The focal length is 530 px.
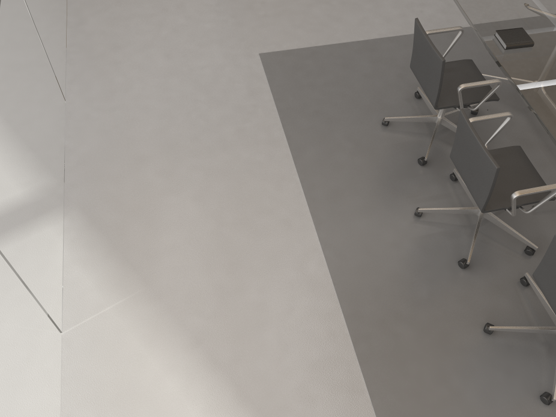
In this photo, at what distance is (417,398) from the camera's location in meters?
2.67

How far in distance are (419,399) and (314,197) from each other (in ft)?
4.51

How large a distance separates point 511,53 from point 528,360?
1.79m

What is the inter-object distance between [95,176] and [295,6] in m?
2.41

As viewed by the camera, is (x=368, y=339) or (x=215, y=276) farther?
(x=215, y=276)

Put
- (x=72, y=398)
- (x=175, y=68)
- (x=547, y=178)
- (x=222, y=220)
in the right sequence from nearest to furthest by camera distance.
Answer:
(x=72, y=398) → (x=222, y=220) → (x=547, y=178) → (x=175, y=68)

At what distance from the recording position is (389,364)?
2.78 metres

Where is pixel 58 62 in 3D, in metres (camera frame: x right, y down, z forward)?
(-1.62, -1.08, 3.95)

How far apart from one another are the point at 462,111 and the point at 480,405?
1.50 meters

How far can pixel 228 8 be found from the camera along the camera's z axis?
471 cm

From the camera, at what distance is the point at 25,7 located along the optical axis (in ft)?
10.8

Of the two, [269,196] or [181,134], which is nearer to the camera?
[269,196]

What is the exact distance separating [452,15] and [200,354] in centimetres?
365

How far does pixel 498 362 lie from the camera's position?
279cm

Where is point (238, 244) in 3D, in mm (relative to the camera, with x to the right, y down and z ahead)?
(-238, 220, 3220)

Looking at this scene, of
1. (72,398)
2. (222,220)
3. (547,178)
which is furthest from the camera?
(547,178)

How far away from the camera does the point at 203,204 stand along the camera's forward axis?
11.2ft

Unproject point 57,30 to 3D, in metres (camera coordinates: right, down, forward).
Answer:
(-1.69, -1.36, 4.10)

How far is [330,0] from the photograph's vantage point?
4.80m

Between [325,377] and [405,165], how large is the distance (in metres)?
1.59

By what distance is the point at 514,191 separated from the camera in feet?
8.77

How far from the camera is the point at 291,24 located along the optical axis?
458 cm

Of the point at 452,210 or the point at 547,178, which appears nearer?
the point at 452,210
